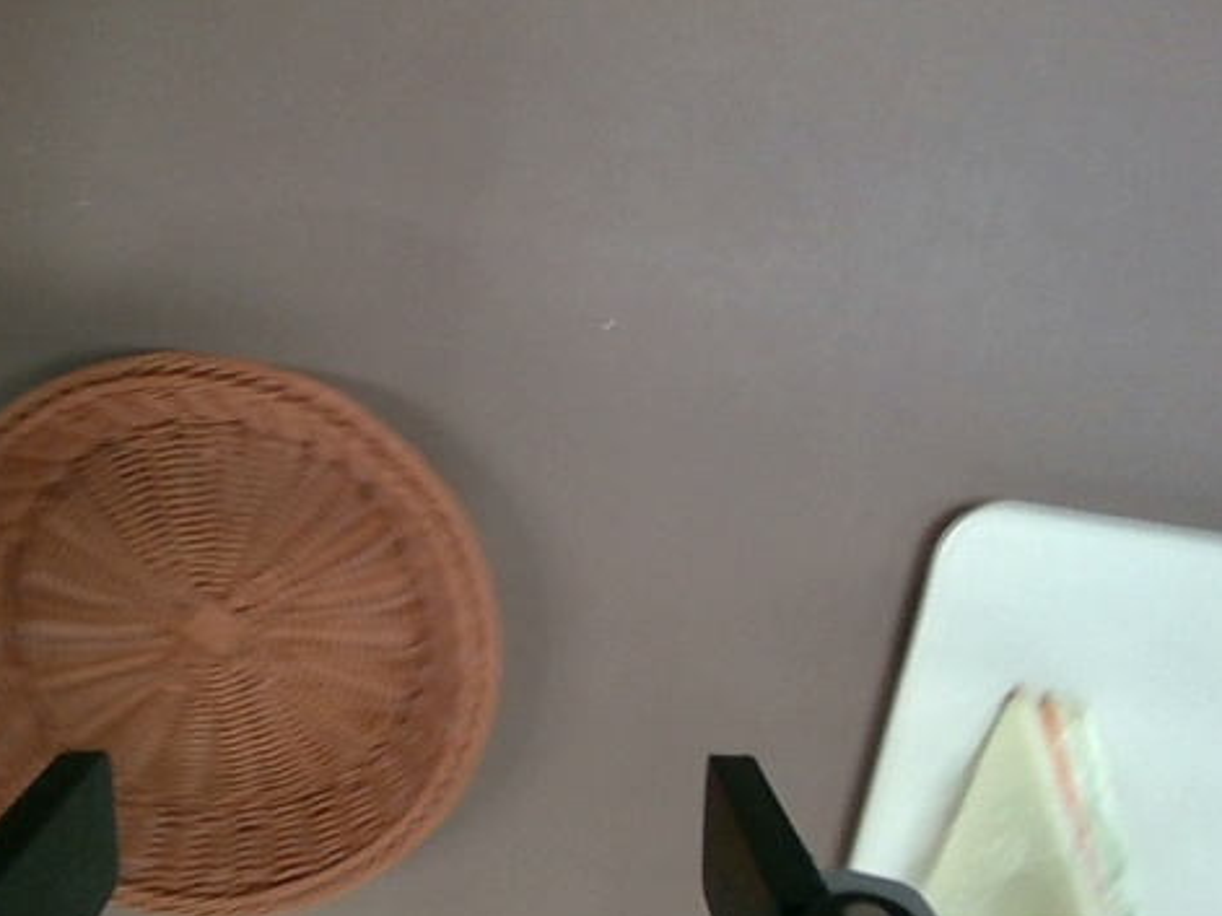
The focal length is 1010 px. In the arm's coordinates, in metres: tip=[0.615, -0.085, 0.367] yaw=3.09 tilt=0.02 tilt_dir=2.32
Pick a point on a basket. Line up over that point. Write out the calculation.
Basket: at (198, 626)
Spot straight below the gripper: (456, 424)
Error right in the image ~ -0.137 m
Error up in the image ~ -0.103 m
Image right, in the arm's axes = (cos(yaw), sin(yaw)) = (cos(3.09), sin(3.09)) = (-0.999, 0.052)
Image up, in the arm's axes = (-sin(yaw), cos(yaw)) = (-0.052, -0.999)
Move = error right * image right + error up * image up = -0.137 * (-0.999, 0.052) + (-0.103) * (-0.052, -0.999) = (0.142, 0.096) m
Target = tip + move = (0.615, -0.085) + (0.142, 0.096) = (0.757, 0.011) m
Length of the move = sqrt(0.142**2 + 0.096**2) = 0.171 m
Already lined up (within 0.02 m)? 0.171 >= 0.02, so no
